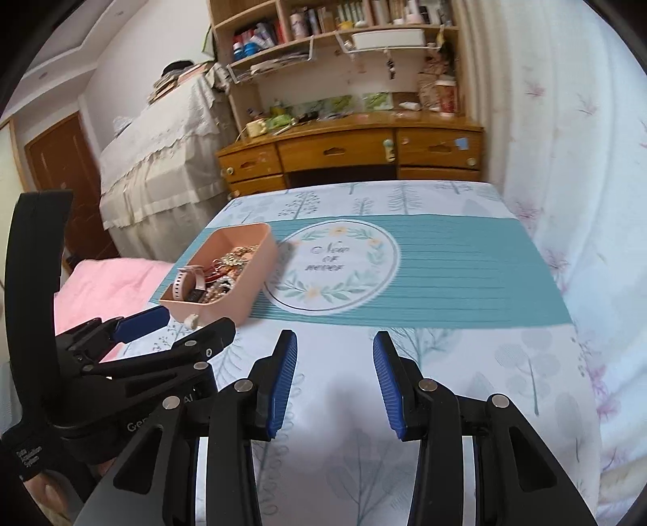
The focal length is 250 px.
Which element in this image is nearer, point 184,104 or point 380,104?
point 184,104

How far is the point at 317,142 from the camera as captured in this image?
886 millimetres

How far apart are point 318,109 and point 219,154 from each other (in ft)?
2.111

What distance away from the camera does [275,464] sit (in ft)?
0.547

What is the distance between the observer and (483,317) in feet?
0.773

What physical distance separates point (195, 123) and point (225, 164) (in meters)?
0.320

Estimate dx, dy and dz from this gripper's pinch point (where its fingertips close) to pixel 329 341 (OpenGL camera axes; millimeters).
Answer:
(-7, -30, -125)

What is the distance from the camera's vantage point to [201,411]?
0.068 metres

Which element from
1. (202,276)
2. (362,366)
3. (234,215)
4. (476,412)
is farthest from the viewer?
(234,215)

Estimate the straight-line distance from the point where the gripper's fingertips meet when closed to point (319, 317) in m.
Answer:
0.153

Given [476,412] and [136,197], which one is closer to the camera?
[476,412]

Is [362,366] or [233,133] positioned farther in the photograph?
[233,133]

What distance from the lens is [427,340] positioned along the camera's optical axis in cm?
23.3

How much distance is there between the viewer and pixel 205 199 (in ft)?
3.690

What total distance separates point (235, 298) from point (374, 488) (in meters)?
0.247

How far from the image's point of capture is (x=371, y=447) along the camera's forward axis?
16.9cm

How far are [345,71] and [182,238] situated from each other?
1.397m

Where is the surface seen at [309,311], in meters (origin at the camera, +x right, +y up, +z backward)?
(-0.030, -0.039, -0.290)

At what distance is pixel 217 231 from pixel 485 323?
426 mm

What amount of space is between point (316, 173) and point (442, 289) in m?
0.874

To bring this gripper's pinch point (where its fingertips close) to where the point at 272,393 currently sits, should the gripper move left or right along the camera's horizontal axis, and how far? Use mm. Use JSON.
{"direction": "left", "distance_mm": 22}

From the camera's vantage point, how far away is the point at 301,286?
1.055 feet

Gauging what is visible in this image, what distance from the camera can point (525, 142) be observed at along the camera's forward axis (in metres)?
0.410

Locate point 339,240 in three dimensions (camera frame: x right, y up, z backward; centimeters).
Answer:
(0.7, 5.8, -38.0)

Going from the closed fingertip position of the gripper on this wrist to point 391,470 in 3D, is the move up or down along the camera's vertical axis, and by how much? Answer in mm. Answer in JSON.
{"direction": "down", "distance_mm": 117}

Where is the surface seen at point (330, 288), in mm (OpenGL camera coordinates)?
(-6, -13, -310)

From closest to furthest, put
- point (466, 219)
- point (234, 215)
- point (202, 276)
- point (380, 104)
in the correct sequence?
point (202, 276) < point (466, 219) < point (234, 215) < point (380, 104)
